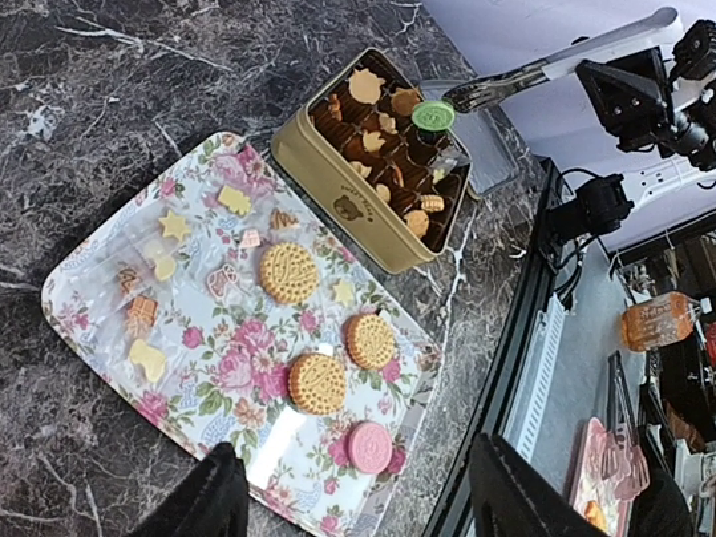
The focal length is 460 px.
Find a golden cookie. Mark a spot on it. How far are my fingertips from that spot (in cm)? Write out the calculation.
Where the fingertips would meet: at (361, 461), depth ≈ 9.2 cm
Golden cookie: at (288, 270), depth ≈ 34.7 cm
Forward = object depth − fingertip depth = 34.7 − 9.2 = 25.5 cm
Right of the fingertips ≈ -4.9 cm
Down from the fingertips ≈ -1.5 cm
Total distance = √(forward² + right² + down²) = √(25.5² + (-4.9)² + (-1.5)²) = 26.0 cm
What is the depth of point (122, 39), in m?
0.338
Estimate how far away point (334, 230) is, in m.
0.416
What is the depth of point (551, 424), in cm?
53.1
